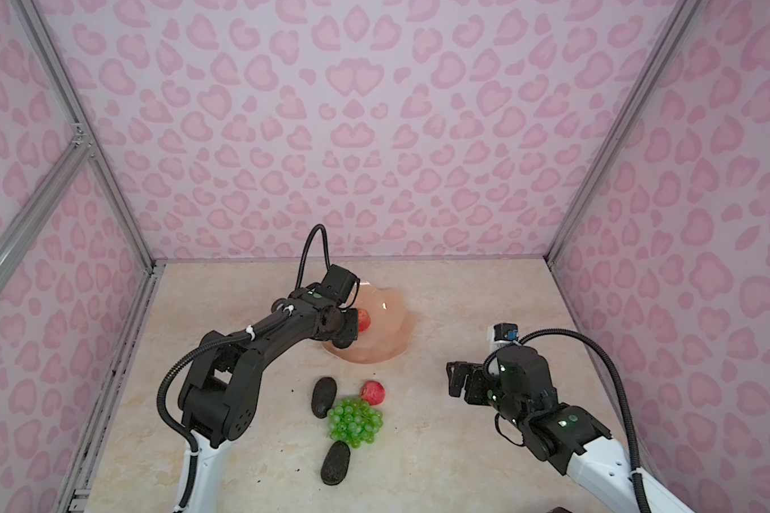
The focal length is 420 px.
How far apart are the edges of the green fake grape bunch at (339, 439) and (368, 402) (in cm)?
9.6
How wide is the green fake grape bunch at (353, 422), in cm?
10.1
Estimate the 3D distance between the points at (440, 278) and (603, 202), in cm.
43.4
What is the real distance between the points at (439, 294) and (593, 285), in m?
0.393
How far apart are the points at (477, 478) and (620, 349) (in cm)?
48.6
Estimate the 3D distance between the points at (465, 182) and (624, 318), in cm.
49.1
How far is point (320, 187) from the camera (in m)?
1.091
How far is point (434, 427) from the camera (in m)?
0.913
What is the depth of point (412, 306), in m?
1.133
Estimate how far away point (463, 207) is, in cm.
114.0
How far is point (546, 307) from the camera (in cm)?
112.9
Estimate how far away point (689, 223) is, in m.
0.813
